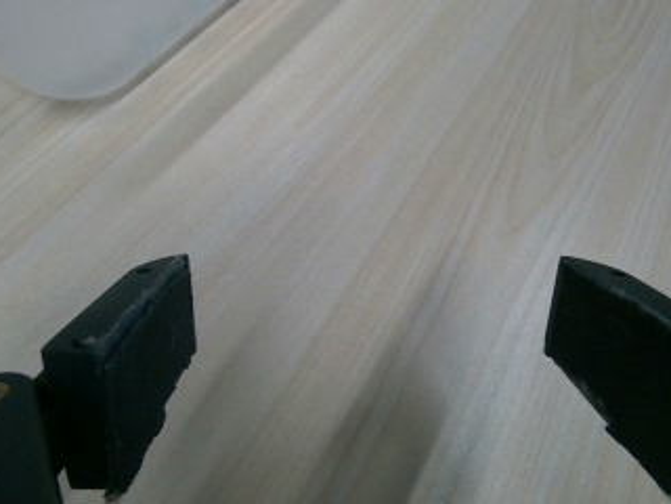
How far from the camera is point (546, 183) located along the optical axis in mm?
168

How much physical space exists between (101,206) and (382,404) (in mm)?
100

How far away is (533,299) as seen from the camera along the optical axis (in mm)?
147

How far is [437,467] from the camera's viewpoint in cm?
12.1

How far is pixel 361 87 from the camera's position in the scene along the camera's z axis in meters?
0.173

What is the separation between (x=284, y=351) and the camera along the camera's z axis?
0.416 feet

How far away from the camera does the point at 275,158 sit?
6.02 inches

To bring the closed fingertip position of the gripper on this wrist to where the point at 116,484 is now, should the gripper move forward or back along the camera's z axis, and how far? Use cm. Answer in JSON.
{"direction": "back", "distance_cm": 4.8}

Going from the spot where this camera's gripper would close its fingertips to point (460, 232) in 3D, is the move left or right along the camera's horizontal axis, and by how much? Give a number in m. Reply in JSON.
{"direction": "right", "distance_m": 0.033}

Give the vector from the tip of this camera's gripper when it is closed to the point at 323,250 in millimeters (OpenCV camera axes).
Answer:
(-12, -8, 28)

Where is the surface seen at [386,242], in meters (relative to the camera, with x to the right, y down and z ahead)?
(0.016, -0.003, 0.147)

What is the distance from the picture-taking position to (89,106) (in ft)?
0.488

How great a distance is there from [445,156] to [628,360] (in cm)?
10.5

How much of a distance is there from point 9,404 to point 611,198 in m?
0.188

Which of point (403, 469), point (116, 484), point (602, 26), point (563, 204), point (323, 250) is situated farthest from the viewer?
point (602, 26)

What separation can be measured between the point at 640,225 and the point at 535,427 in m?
0.089

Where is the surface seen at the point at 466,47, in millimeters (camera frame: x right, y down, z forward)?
(55, -86, 192)

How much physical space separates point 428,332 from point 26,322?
0.111 m

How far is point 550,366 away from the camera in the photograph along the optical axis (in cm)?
13.8

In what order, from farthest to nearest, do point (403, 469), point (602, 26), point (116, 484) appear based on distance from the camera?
point (602, 26), point (403, 469), point (116, 484)

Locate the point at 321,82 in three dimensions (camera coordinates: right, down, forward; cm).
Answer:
(-0.5, -6.3, 17.0)

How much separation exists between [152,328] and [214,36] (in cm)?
13.5

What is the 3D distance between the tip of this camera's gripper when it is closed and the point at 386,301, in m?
0.027

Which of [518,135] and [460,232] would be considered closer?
[460,232]

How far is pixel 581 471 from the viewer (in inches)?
4.99

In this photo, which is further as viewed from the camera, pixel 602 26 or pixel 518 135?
pixel 602 26

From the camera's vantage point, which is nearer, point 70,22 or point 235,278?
point 235,278
